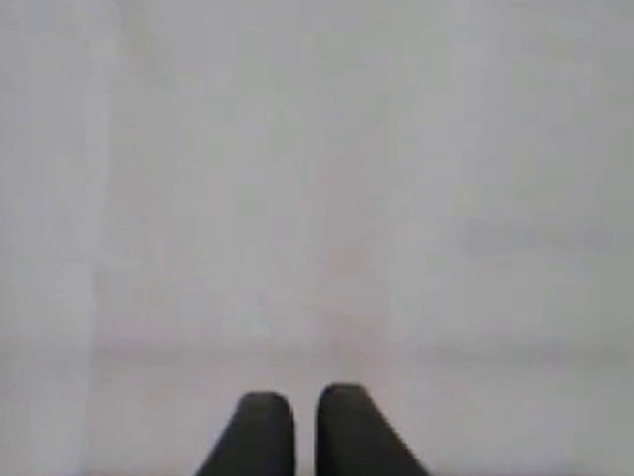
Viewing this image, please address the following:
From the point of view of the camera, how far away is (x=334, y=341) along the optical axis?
0.721 meters

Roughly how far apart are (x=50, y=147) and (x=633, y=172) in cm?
42.4

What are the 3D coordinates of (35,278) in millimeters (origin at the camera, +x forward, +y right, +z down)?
(697, -212, 31)

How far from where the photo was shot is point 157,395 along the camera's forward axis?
28.58 inches

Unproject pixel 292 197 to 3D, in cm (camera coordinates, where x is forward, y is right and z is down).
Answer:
(69.1, -1.8, -3.0)

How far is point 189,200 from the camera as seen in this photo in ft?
2.256

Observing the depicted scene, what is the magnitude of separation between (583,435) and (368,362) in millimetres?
180

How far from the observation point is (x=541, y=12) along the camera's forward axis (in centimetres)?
66.8

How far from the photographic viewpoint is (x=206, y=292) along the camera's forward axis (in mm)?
706

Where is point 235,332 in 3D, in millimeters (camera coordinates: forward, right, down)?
(716, -63, 72)

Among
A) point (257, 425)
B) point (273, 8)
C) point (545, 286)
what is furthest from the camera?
point (545, 286)

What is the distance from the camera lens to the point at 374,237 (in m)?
0.702

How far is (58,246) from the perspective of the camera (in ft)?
2.268

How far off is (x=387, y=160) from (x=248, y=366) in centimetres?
19.1

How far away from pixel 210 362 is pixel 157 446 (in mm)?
83

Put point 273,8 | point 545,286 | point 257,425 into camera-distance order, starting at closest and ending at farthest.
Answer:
point 257,425 < point 273,8 < point 545,286

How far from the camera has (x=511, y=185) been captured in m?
0.697

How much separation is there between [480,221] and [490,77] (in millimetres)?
106

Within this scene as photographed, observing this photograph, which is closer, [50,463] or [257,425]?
[257,425]

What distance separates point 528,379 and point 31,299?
0.386m

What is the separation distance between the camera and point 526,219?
70.4cm

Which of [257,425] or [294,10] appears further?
[294,10]

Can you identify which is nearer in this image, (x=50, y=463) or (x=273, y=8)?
(x=273, y=8)
